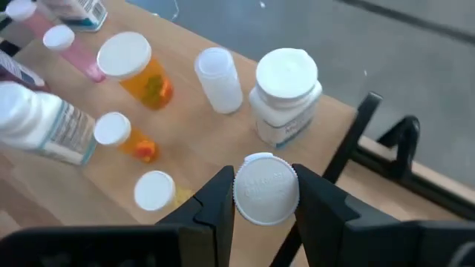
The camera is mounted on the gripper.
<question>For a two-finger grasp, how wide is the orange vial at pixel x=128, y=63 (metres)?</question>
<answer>0.039</answer>
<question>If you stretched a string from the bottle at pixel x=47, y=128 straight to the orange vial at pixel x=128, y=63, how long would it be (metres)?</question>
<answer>0.082</answer>
